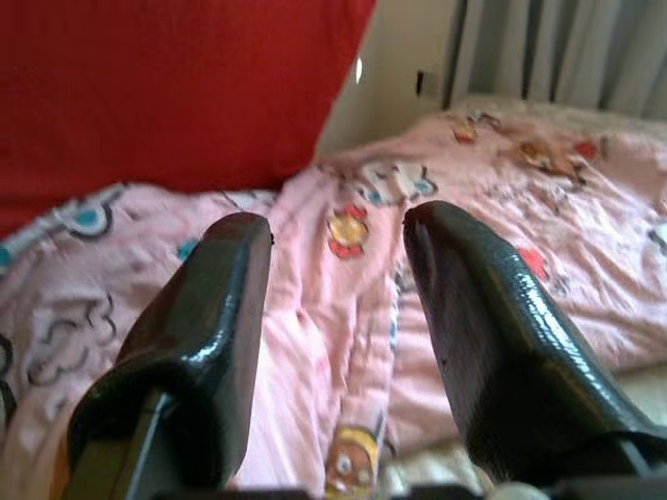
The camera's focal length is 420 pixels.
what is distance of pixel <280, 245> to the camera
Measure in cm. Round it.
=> 59 centimeters
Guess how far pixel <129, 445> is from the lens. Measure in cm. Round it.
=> 6 centimeters
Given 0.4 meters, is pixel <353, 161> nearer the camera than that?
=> No
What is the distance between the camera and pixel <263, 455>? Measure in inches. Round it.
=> 12 inches
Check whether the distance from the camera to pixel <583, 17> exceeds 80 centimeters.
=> Yes
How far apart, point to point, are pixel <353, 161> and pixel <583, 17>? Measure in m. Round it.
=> 0.82 meters
